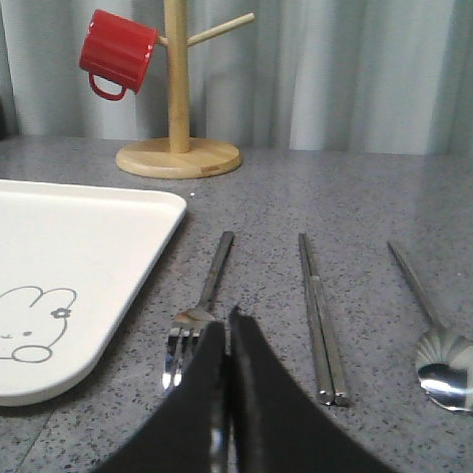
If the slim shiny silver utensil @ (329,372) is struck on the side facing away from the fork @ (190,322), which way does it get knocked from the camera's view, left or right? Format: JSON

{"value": "left"}

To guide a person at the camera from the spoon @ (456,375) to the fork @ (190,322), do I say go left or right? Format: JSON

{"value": "left"}

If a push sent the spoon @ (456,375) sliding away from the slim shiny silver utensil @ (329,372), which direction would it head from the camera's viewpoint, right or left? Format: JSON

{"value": "right"}

